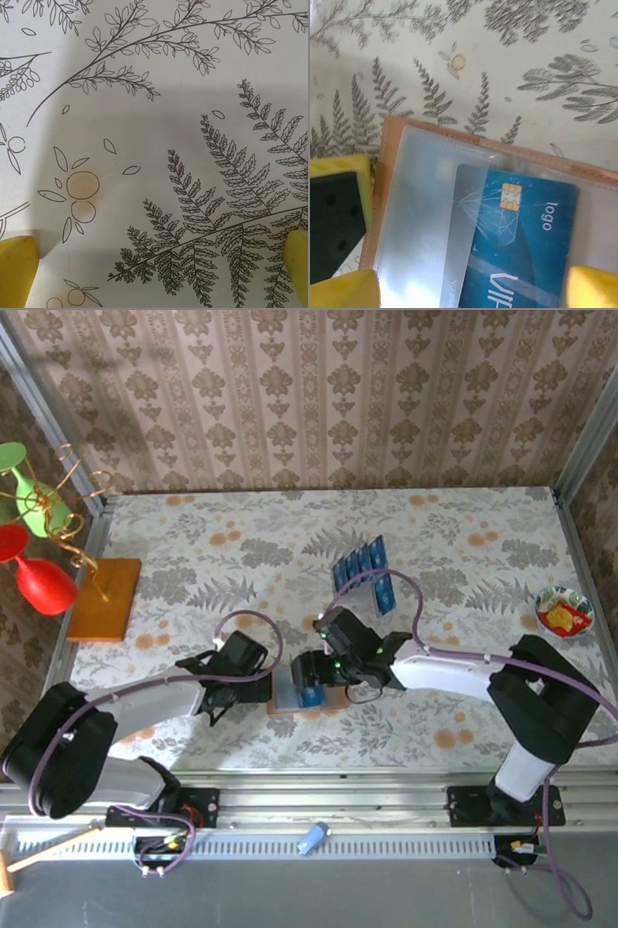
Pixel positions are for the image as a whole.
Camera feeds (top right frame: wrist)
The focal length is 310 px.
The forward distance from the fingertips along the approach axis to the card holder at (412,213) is 0.074 meters.
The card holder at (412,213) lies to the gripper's left.
